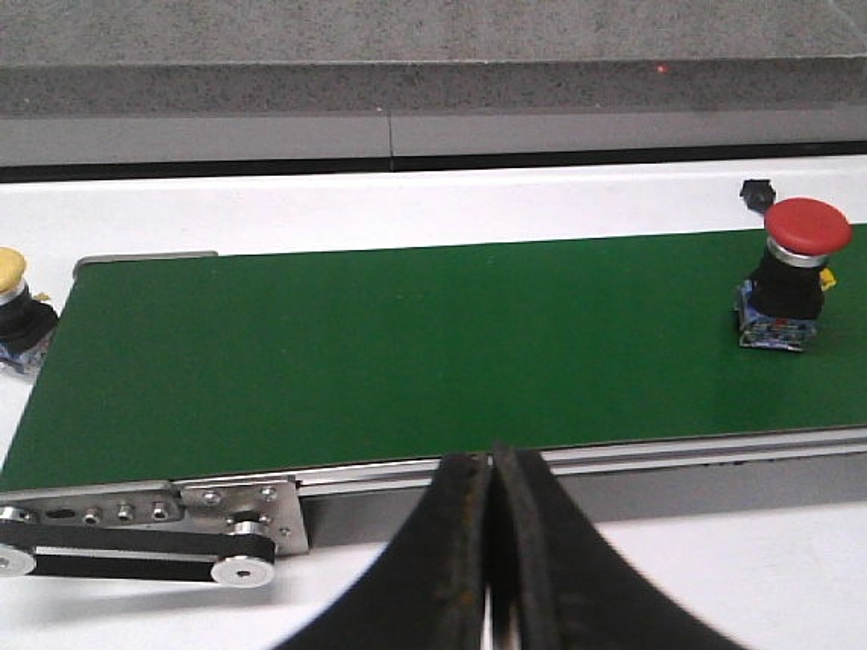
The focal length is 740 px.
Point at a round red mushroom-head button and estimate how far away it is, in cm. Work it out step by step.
Location: (807, 226)
Opposite edges: (766, 226), (849, 226)
Size in pixels = 849 - 766 = 83 px
True size ≈ 3.7 cm
Distance from the camera = focal length * true size / size in pixels = 740 * 3.7 / 83 = 33.0 cm
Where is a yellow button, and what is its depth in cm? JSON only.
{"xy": [11, 261], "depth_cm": 41.3}
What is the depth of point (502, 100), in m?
0.565
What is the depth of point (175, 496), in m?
0.328
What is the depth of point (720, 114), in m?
0.603
